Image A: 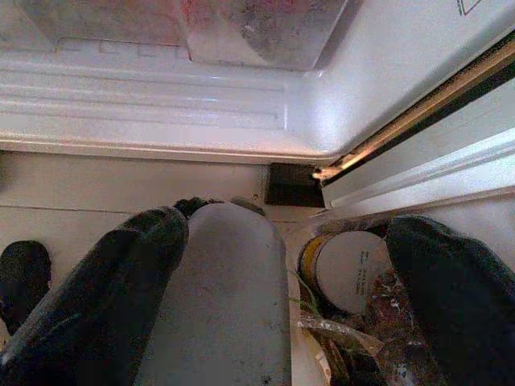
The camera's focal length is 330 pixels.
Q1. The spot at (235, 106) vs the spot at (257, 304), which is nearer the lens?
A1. The spot at (257, 304).

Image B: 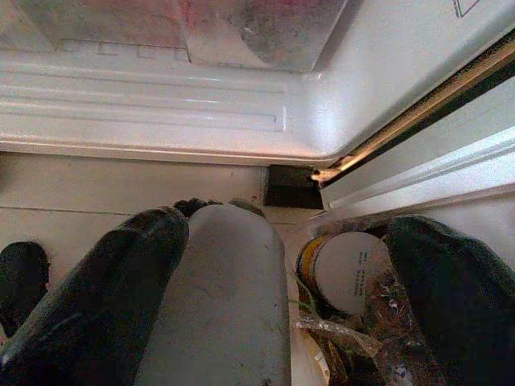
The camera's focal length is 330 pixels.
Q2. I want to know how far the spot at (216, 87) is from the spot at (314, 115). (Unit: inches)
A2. 5.1 inches.

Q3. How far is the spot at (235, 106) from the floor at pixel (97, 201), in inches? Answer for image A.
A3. 11.0 inches.

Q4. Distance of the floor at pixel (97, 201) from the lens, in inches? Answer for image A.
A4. 20.4 inches.

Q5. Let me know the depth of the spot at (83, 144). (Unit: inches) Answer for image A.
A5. 15.1 inches.

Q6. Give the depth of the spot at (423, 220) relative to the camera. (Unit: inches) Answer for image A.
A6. 3.6 inches.

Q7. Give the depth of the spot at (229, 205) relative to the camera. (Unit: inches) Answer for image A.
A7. 6.7 inches.

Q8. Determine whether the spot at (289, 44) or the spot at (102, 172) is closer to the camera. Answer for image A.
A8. The spot at (289, 44).

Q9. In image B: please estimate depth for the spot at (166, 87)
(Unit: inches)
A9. 15.9 inches.

